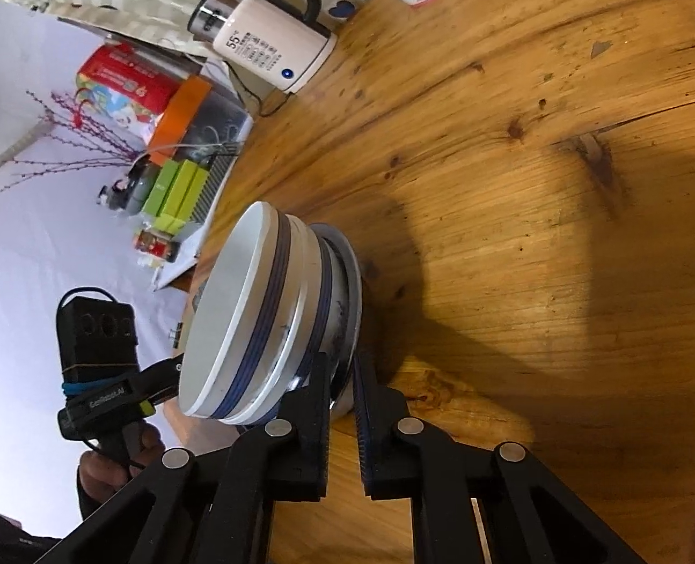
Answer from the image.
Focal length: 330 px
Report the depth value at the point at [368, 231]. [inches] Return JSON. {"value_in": 8.2}
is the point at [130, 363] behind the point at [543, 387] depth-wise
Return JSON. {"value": true}
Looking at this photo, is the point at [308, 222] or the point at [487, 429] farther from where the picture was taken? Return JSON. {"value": "point at [308, 222]"}
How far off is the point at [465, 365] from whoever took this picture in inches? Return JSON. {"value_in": 5.0}
